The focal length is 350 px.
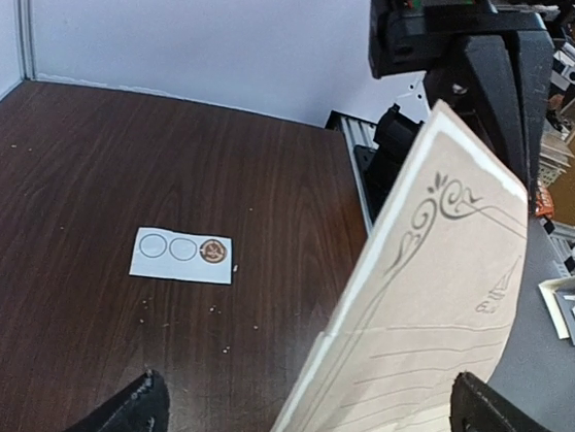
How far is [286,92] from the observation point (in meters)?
0.681

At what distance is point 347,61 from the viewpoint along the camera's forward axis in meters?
0.635

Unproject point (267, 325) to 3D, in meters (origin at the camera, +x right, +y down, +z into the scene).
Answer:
(-0.022, 0.116, 0.356)

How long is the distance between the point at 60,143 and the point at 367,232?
0.496 meters

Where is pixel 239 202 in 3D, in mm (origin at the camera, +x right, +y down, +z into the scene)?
(-66, -18, 473)

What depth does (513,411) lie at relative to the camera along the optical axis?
62 millimetres

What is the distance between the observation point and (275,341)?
13.60 inches

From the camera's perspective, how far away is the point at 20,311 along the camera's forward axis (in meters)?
0.281

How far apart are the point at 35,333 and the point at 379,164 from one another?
20.88 inches

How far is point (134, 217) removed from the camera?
40.8cm

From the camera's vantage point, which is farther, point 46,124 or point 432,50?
point 46,124

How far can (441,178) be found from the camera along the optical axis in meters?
0.084

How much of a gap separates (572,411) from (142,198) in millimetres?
695

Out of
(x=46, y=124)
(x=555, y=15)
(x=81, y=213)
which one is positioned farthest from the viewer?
(x=46, y=124)

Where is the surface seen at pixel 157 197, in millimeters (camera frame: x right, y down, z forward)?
(-173, -25, 440)

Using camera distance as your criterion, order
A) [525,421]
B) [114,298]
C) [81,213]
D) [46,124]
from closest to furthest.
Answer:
[525,421] < [114,298] < [81,213] < [46,124]

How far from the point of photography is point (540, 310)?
1.536 feet

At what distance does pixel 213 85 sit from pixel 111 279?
0.469 meters

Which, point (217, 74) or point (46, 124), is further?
point (217, 74)

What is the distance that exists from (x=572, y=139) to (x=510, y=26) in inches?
118.75

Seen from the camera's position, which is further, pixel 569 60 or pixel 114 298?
pixel 569 60

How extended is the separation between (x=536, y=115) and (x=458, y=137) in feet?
0.222

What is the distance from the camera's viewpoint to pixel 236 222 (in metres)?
0.447
